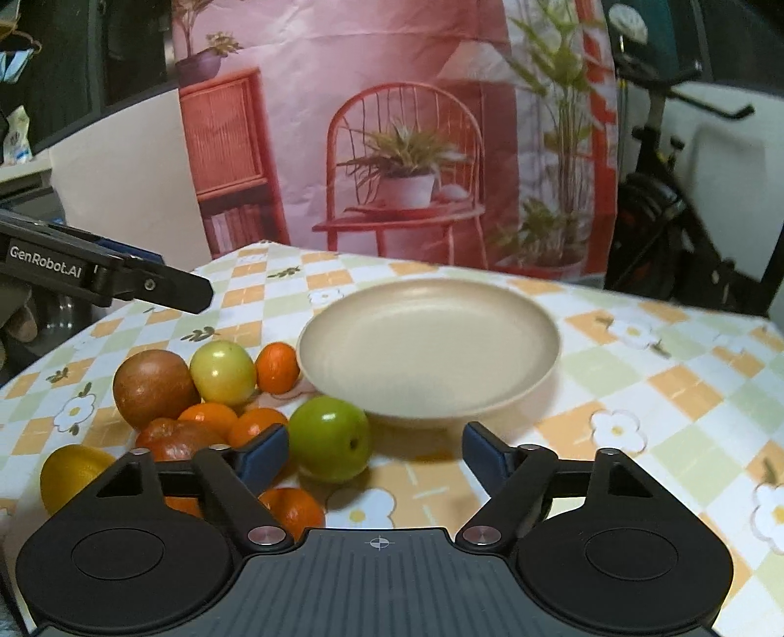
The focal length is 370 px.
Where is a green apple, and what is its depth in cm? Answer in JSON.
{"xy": [328, 429], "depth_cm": 16.8}
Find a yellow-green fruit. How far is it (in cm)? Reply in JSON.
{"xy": [72, 467], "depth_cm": 13.5}
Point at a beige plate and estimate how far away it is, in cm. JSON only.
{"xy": [420, 352], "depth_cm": 28.2}
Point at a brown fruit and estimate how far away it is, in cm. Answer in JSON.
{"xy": [153, 385], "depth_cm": 19.3}
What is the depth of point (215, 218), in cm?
80.8
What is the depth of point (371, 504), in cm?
17.4
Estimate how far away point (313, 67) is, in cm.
66.9
